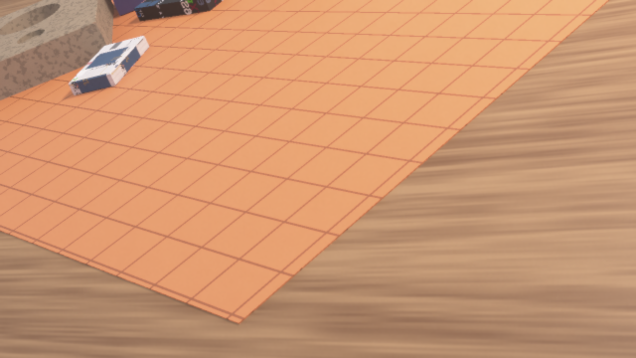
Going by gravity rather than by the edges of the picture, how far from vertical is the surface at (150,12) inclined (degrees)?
0°.

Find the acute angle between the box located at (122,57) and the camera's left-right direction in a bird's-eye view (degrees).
75°.

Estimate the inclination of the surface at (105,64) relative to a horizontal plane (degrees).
0°.

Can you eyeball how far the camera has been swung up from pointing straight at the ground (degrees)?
63°.

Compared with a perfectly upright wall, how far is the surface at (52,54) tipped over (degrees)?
0°.

